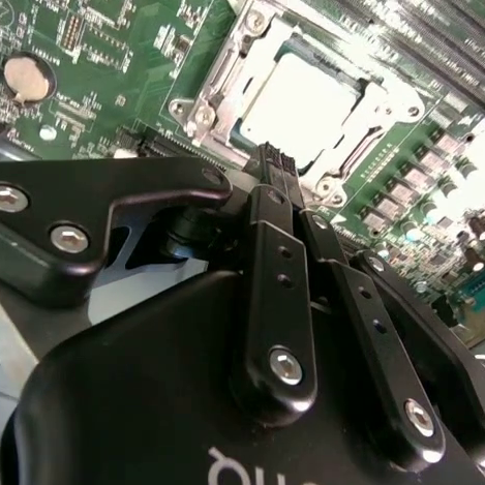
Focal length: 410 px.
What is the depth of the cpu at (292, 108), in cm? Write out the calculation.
True span ≈ 4.2 cm
Endpoints: (262, 90), (338, 137)
Span in pixels = √((338 − 262)² + (137 − 90)²) = 89 px
Distance from the camera = focal length × true span / span in pixels = 410 × 4.2 / 89 = 19.3 cm
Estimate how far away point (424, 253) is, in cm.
24.1
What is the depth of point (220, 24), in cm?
17.4
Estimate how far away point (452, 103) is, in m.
0.188
